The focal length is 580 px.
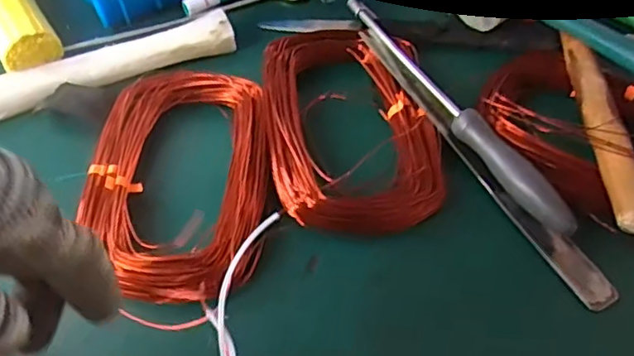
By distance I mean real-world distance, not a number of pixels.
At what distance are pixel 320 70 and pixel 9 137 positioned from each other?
240mm

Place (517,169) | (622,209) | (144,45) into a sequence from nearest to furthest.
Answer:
1. (622,209)
2. (517,169)
3. (144,45)

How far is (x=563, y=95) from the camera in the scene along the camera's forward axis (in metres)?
0.424

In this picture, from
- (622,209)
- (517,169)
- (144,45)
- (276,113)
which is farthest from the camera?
(144,45)

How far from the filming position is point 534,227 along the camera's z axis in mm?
372

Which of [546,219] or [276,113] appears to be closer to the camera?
[546,219]

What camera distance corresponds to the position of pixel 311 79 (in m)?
0.449

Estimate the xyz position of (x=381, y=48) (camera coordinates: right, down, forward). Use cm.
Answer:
(5.0, -10.0, 44.9)

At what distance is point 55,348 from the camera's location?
1.147 ft

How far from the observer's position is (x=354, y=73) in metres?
0.447

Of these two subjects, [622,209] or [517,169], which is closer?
[622,209]

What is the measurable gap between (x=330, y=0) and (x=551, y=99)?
0.203 m

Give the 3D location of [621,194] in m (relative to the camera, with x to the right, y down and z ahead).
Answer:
(0.177, 0.010, 0.341)

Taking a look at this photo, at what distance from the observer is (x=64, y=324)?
0.353 meters

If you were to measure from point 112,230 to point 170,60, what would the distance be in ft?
0.503

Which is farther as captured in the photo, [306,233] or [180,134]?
[180,134]

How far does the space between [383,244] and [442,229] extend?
0.040 metres

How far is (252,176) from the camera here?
0.387 meters

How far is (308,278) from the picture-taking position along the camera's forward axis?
363mm

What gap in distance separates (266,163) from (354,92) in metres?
0.099

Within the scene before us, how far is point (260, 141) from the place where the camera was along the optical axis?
39.8 centimetres

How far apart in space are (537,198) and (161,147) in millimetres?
270

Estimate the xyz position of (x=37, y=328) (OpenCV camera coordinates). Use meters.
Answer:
(-0.112, 0.060, 0.234)
